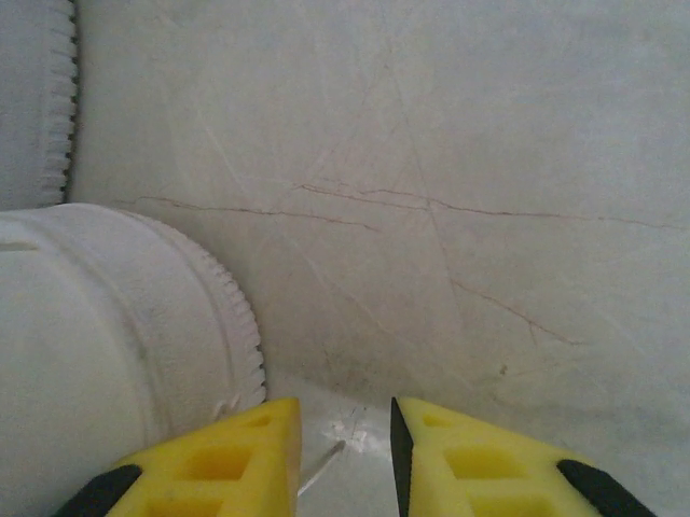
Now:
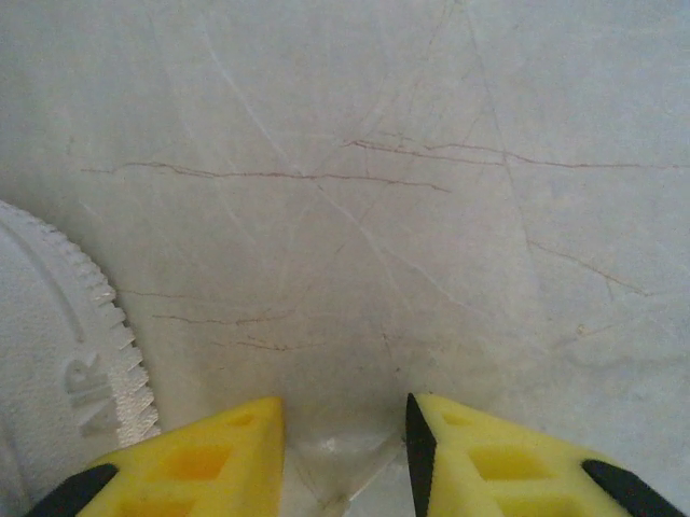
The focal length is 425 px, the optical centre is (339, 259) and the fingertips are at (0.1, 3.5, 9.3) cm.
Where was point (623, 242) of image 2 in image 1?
[545, 289]
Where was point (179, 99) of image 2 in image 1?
[176, 148]
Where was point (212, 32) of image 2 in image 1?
[200, 97]
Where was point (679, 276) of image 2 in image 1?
[605, 328]
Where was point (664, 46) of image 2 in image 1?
[580, 103]
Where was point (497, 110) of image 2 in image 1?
[421, 160]
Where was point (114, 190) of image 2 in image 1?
[133, 216]
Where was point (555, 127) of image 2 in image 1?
[476, 177]
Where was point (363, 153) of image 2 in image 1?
[309, 195]
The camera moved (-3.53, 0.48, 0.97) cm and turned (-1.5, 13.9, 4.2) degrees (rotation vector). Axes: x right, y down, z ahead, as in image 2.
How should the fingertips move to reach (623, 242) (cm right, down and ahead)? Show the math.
Same point in image 1: (545, 289)
Lens distortion: small
Corrected for the turn = (545, 289) rotated by (1.5, -13.9, -4.2) degrees = (430, 265)
Disparity in x = 430 - 623 = -193 px
Pixels from centre = 430 - 339 = 91 px
Depth = (focal length · move right - pixels from centre · move ahead) / disparity = (425 · (-3.53) - 91 · 0.97) / (-193) = (-1500.25 - 88.27) / (-193) = -1588.52 / (-193) = 8.2 cm
Right of the camera = (x - centre x) · depth / focal length = (623 - 339) · 8.2 / 425 = 5.5 cm
Down from the camera = (y - centre y) · depth / focal length = (242 - 259) · 8.2 / 425 = -0.3 cm
Offset = (right, down, depth) - fingertips = (5.5, -0.3, 8.2) - (0.1, 3.5, 9.3) = (5.4, -3.8, -1.1) cm
Between the fingers? no
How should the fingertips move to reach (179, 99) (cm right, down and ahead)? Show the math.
Same point in image 1: (176, 148)
Lens distortion: small
Corrected for the turn = (176, 148) rotated by (1.5, -13.9, -4.2) degrees = (31, 138)
Disparity in x = 31 - 179 = -148 px
Pixels from centre = 31 - 339 = -308 px
Depth = (focal length · move right - pixels from centre · move ahead) / disparity = (425 · (-3.53) - (-308) · 0.97) / (-148) = (-1500.25 - (-298.76)) / (-148) = -1201.49 / (-148) = 8.1 cm
Right of the camera = (x - centre x) · depth / focal length = (179 - 339) · 8.1 / 425 = -3.0 cm
Down from the camera = (y - centre y) · depth / focal length = (99 - 259) · 8.1 / 425 = -3.0 cm
Offset = (right, down, depth) - fingertips = (-3.0, -3.0, 8.1) - (0.1, 3.5, 9.3) = (-3.1, -6.5, -1.2) cm
Between the fingers? no
